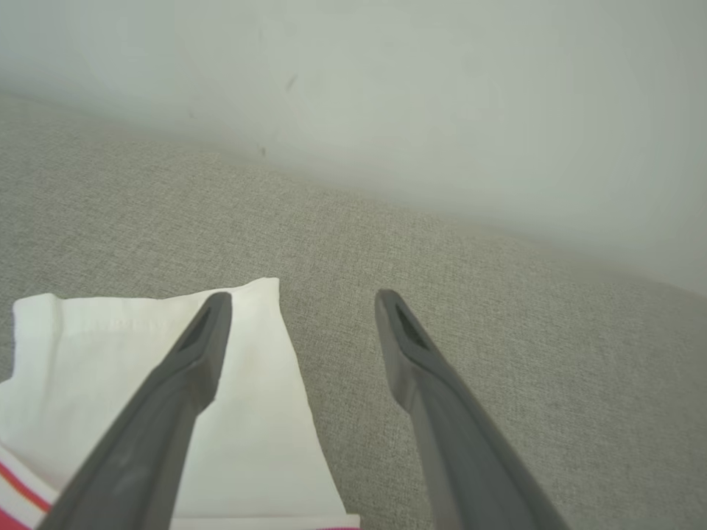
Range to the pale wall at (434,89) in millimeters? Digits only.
354
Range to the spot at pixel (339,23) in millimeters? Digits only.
333
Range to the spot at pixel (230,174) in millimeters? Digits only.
256
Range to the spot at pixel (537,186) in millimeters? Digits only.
396
